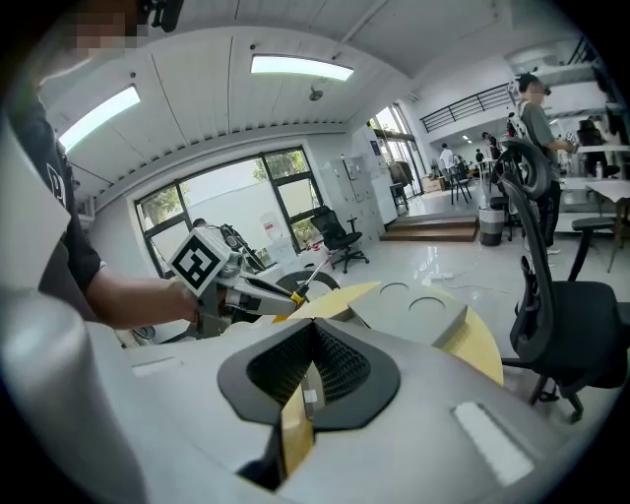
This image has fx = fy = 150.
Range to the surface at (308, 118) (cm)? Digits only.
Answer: 242.9
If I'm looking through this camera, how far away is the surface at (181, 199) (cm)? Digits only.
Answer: 201.4
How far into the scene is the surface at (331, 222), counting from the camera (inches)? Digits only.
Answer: 105.2
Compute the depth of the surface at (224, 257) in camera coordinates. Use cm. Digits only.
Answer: 17.3
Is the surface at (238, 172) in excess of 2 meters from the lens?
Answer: yes
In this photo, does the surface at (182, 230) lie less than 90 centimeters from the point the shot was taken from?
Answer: no
